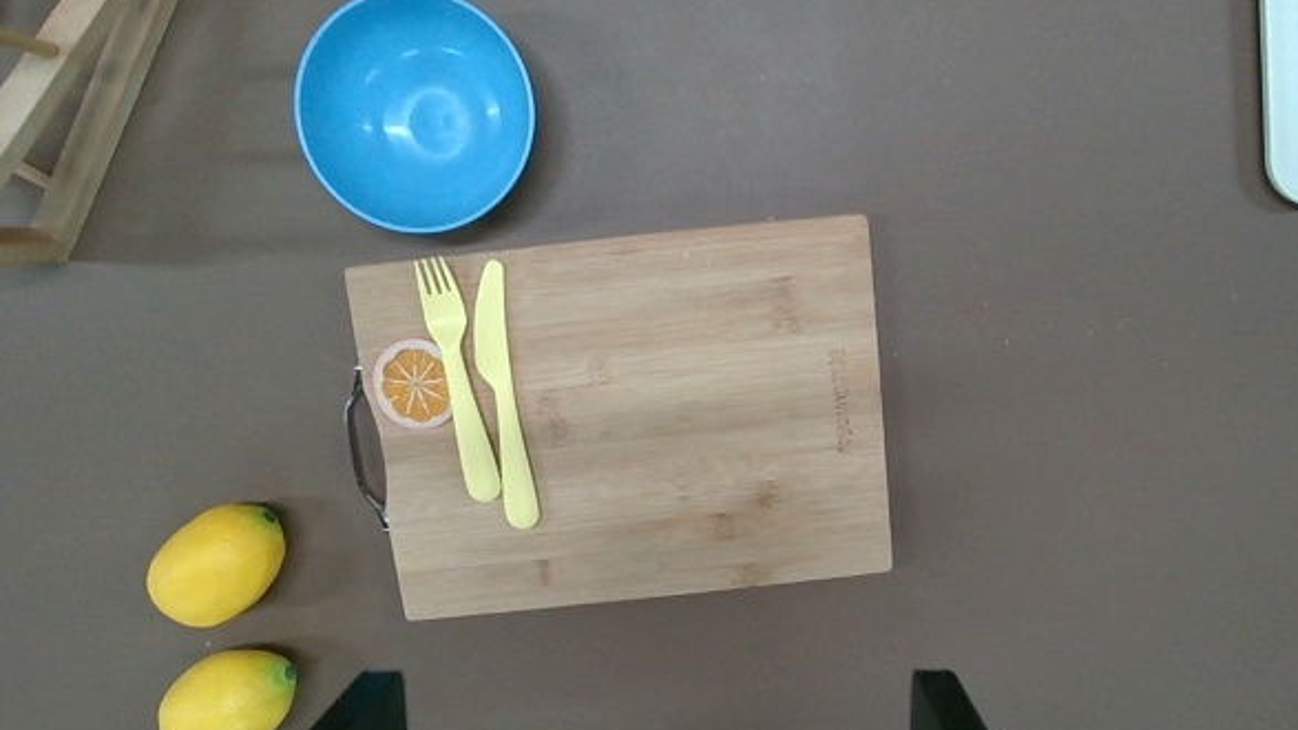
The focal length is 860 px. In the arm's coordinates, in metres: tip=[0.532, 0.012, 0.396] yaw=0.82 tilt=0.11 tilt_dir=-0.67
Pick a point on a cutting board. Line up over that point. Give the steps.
Cutting board: pixel (695, 366)
Going straight down, the gripper lands at: (693, 344)
Gap right in the picture ≈ 0.001 m
Gap up in the picture ≈ -0.014 m
Picture right, in the arm's axes = (cos(yaw), sin(yaw)) = (cos(0.82), sin(0.82)) = (0.682, 0.731)
Picture up, in the arm's axes = (-sin(yaw), cos(yaw)) = (-0.731, 0.682)
Move = gap right × picture right + gap up × picture up = 0.001 × (0.682, 0.731) + (-0.014) × (-0.731, 0.682) = (0.011, -0.009) m
Target = tip + move = (0.532, 0.012) + (0.011, -0.009) = (0.543, 0.003) m
Length of the move = √(0.011² + (-0.009)²) = 0.014 m
Lined up to begin with (within 0.02 m)? 0.014 < 0.02, so yes
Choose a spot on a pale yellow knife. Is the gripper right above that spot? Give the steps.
Pale yellow knife: pixel (489, 321)
Going straight down, the gripper lands at: (693, 344)
Gap right in the picture ≈ -0.127 m
Gap up in the picture ≈ 0.018 m
Picture right, in the arm's axes = (cos(yaw), sin(yaw)) = (cos(0.82), sin(0.82)) = (0.682, 0.731)
Picture up, in the arm's axes = (-sin(yaw), cos(yaw)) = (-0.731, 0.682)
Move = gap right × picture right + gap up × picture up = -0.127 × (0.682, 0.731) + 0.018 × (-0.731, 0.682) = (-0.100, -0.081) m
Target = tip + move = (0.532, 0.012) + (-0.100, -0.081) = (0.432, -0.069) m
Length of the move = √((-0.100)² + (-0.081)²) = 0.129 m
Lined up (within 0.02 m)? 0.129 ≥ 0.02, so no
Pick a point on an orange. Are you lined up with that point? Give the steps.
Orange: pixel (410, 379)
Going straight down, the gripper lands at: (693, 344)
Gap right in the picture ≈ -0.180 m
Gap up in the picture ≈ -0.017 m
Picture right, in the arm's axes = (cos(yaw), sin(yaw)) = (cos(0.82), sin(0.82)) = (0.682, 0.731)
Picture up, in the arm's axes = (-sin(yaw), cos(yaw)) = (-0.731, 0.682)
Move = gap right × picture right + gap up × picture up = -0.180 × (0.682, 0.731) + (-0.017) × (-0.731, 0.682) = (-0.110, -0.143) m
Target = tip + move = (0.532, 0.012) + (-0.110, -0.143) = (0.422, -0.131) m
Length of the move = √((-0.110)² + (-0.143)²) = 0.180 m
Lined up (within 0.02 m)? 0.180 ≥ 0.02, so no
